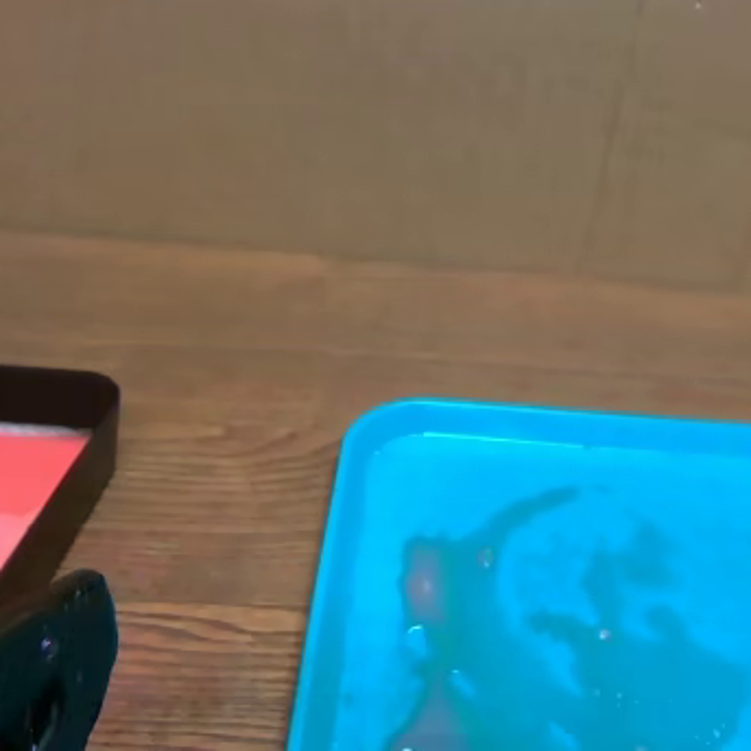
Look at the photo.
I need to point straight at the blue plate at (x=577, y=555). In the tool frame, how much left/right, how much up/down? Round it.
6cm right and 16cm down

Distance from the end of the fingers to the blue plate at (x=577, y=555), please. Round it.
approx 25cm

